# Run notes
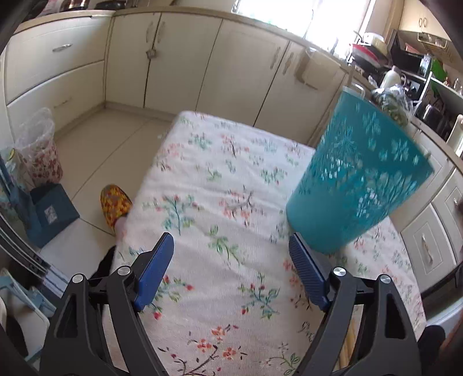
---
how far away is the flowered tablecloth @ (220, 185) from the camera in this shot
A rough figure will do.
approximately 21 cm
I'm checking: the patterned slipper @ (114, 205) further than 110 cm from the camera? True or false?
false
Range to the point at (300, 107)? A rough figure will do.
approximately 92 cm
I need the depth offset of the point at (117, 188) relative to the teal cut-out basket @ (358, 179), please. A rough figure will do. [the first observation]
approximately 41 cm
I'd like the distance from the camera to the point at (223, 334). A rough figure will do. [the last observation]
approximately 10 cm
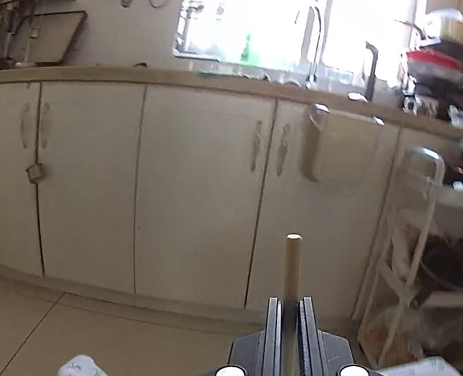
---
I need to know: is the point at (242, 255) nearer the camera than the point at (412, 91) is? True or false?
true
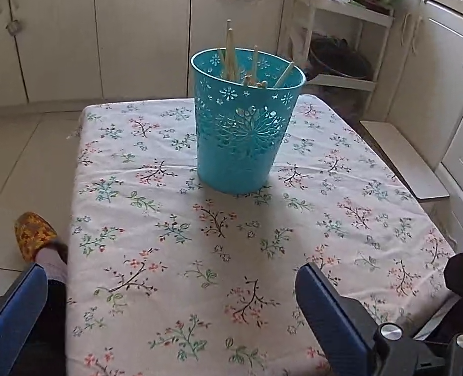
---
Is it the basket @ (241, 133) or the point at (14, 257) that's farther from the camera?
the point at (14, 257)
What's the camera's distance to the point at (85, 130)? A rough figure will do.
approximately 46 cm
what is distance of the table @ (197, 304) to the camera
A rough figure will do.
approximately 28 cm
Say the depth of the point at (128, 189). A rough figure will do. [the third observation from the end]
approximately 66 cm
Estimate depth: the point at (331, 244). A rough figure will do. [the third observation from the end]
approximately 17 cm
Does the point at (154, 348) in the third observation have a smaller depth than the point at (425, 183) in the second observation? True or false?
true
